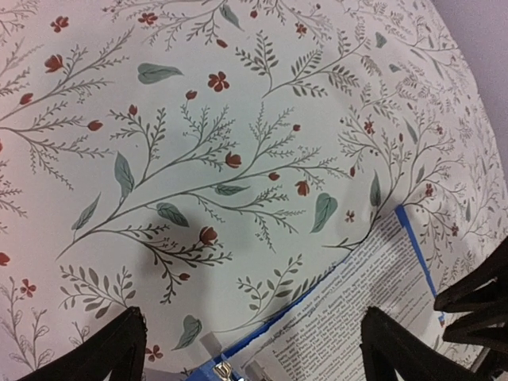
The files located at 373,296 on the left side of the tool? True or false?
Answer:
false
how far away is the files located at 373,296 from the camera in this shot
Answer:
20.6 centimeters
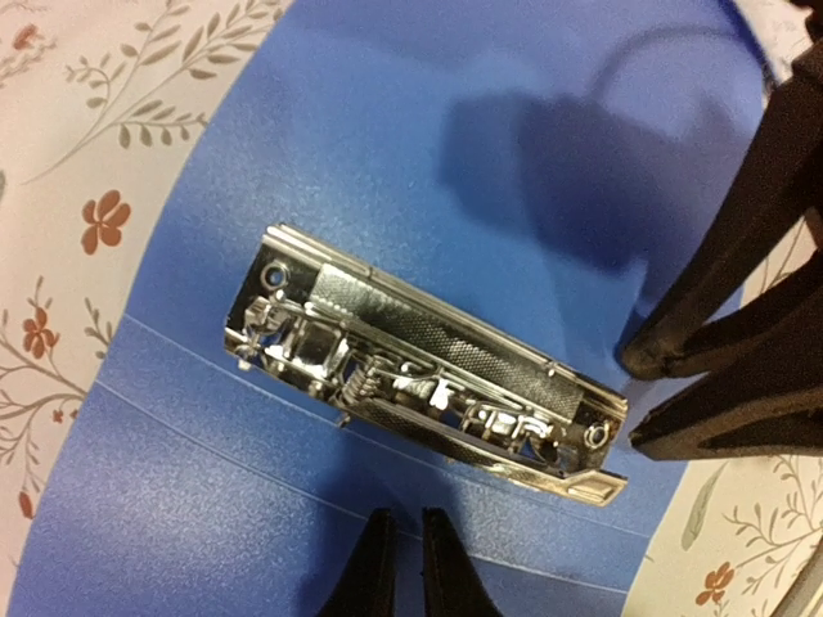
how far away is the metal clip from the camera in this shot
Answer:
9.5 centimeters
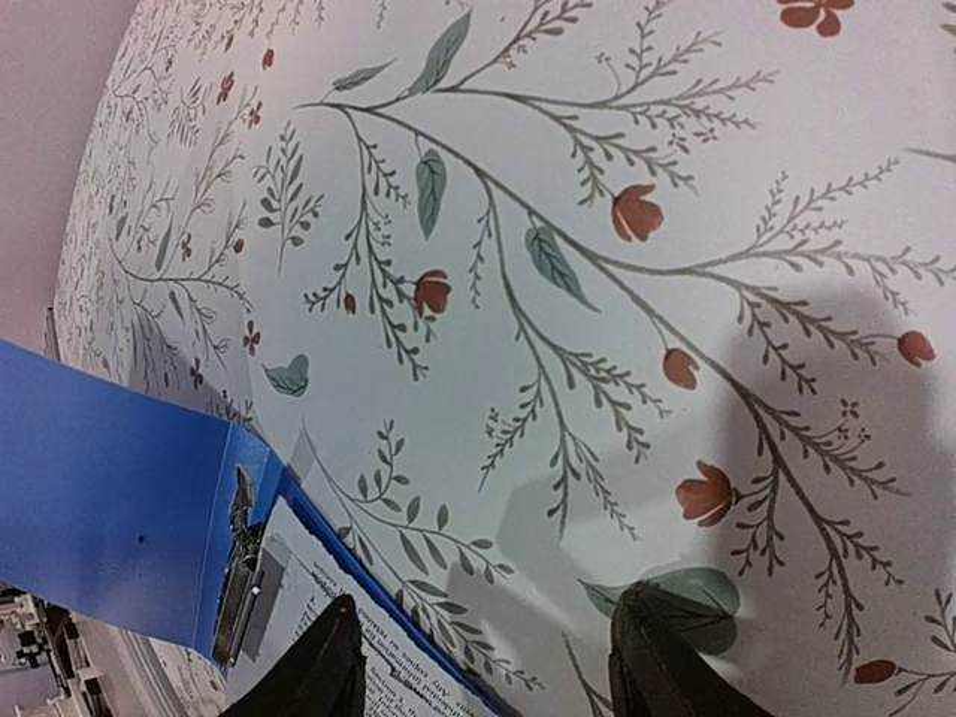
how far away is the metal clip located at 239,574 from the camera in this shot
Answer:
16.6 centimeters
